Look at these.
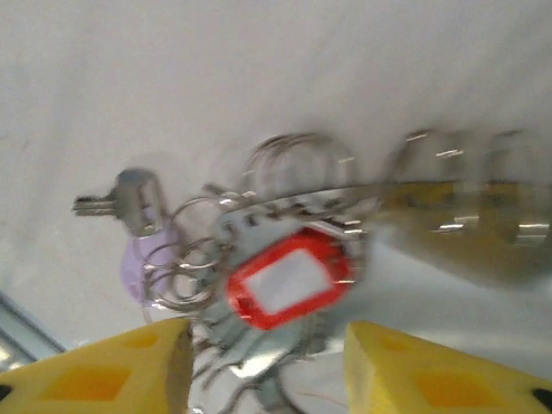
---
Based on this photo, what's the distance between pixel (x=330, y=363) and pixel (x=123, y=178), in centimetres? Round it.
10 cm
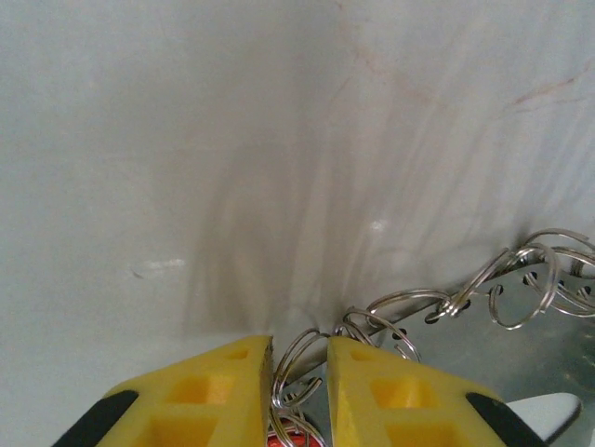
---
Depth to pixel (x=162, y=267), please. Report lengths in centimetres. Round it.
9 cm
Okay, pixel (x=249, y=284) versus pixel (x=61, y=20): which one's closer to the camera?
pixel (x=61, y=20)
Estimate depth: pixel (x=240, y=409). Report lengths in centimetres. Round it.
6 cm
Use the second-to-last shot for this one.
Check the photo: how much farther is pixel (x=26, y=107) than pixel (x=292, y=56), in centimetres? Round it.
6 cm
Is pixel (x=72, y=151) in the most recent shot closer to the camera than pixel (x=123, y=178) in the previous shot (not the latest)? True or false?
true
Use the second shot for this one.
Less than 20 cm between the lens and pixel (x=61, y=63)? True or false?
true
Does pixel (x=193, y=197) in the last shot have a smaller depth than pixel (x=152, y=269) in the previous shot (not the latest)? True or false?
true
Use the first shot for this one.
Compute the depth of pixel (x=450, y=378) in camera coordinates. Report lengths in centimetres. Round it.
7 cm
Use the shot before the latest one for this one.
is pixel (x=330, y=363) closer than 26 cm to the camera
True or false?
true
